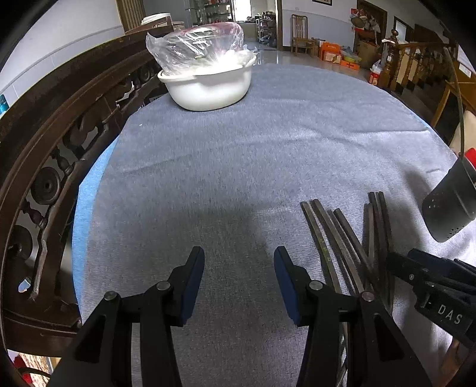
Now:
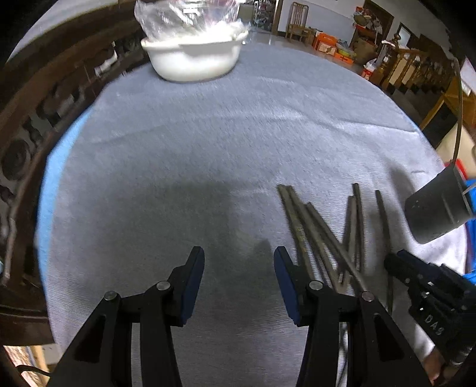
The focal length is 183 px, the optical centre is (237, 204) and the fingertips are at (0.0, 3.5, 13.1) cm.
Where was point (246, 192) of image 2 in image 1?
[271, 212]
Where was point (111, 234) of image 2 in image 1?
[147, 254]
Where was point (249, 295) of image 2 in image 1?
[277, 303]
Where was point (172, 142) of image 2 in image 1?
[199, 170]
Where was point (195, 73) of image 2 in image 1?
[212, 102]
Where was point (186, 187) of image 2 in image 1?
[217, 211]
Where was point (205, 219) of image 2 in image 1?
[236, 238]
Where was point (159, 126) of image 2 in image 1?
[185, 155]
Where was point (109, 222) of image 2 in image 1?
[145, 244]
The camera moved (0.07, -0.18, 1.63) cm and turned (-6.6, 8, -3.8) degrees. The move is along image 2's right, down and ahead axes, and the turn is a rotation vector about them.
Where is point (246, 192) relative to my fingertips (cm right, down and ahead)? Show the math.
Same point in image 1: (271, 212)
Lens distortion: small
Without the rotation = (271, 212) rotated by (6.6, -8, 3.8) degrees = (245, 192)
Shift in x = 245 − 246 = -1 px, too small to triangulate
Estimated depth ≈ 16.2 cm
Right of the camera = (x − centre x) × depth ÷ focal length = (246 − 237) × 16.2 ÷ 183 = 0.8 cm
Down from the camera = (y − centre y) × depth ÷ focal length = (192 − 204) × 16.2 ÷ 183 = -1.1 cm
Offset = (right, down, depth) − fingertips = (0.8, -1.1, 16.2) − (0.0, 3.5, 13.1) = (0.8, -4.6, 3.1) cm
Between the fingers? no
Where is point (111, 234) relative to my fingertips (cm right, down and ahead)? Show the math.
Same point in image 1: (147, 254)
Lens distortion: too large to triangulate
Estimated depth ≈ 13.4 cm
Right of the camera ≈ -11.3 cm
Down from the camera ≈ 2.7 cm
Offset = (right, down, depth) − fingertips = (-11.3, 2.7, 13.4) − (0.0, 3.5, 13.1) = (-11.3, -0.8, 0.3) cm
Between the fingers? no
